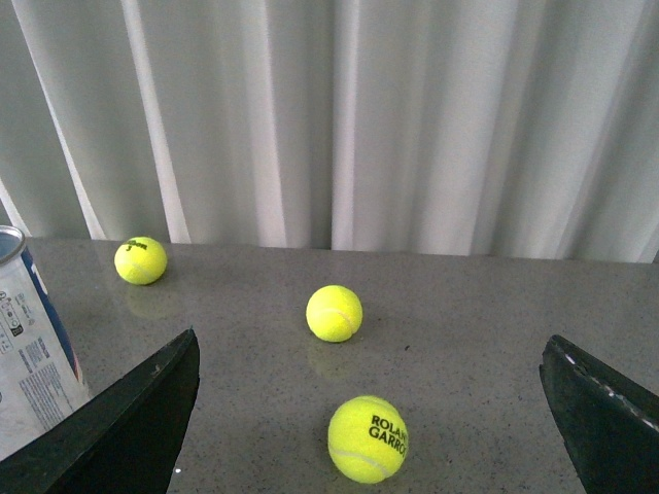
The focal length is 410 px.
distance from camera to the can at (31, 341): 26 cm
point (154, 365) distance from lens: 8 cm
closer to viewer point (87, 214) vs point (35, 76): point (35, 76)
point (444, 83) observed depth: 57 cm
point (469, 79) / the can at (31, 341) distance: 56 cm
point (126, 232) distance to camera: 72 cm
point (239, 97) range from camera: 59 cm
